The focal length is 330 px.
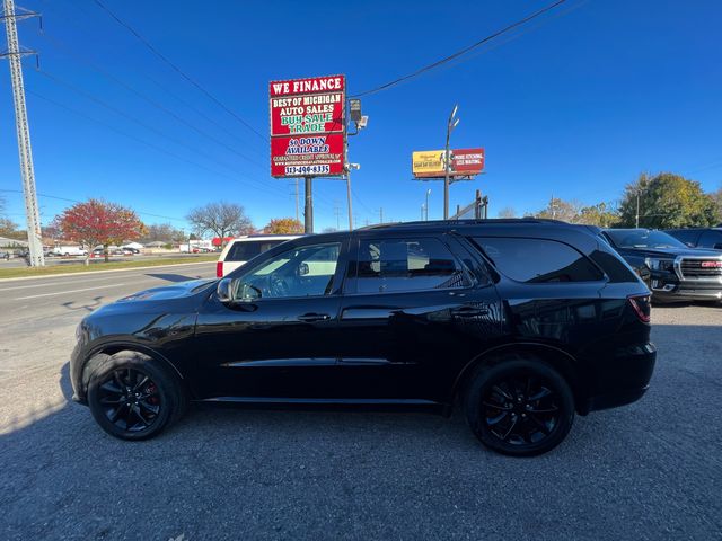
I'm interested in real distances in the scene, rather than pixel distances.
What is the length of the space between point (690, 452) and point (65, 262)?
59549 millimetres

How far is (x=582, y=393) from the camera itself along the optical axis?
8.35 feet

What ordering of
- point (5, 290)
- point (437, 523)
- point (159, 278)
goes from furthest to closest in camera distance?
point (159, 278) → point (5, 290) → point (437, 523)

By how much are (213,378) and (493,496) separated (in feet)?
7.27

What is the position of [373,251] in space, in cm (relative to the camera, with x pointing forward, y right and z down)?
(275, 11, -15)

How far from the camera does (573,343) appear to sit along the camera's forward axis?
247 cm

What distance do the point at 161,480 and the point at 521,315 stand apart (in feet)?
9.28

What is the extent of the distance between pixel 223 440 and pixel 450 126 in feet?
56.4

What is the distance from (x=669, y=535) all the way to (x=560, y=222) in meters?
2.09

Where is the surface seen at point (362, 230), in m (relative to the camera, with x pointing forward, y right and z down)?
(2.90, 0.01, -0.35)

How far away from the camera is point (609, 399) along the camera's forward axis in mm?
2541

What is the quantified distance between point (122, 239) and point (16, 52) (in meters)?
16.5

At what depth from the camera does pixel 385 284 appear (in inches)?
105

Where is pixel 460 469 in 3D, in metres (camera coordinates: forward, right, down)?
(2.40, 0.72, 1.43)

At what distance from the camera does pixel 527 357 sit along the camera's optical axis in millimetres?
2543

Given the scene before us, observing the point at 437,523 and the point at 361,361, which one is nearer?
the point at 437,523

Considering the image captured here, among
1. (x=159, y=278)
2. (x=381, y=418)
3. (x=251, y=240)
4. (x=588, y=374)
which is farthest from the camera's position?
(x=159, y=278)

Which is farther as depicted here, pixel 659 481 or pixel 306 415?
pixel 306 415

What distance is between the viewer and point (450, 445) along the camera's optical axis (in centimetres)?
268

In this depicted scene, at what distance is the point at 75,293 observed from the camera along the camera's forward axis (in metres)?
12.2

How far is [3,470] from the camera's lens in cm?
244

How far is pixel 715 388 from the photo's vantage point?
353cm

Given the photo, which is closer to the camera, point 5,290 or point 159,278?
point 5,290
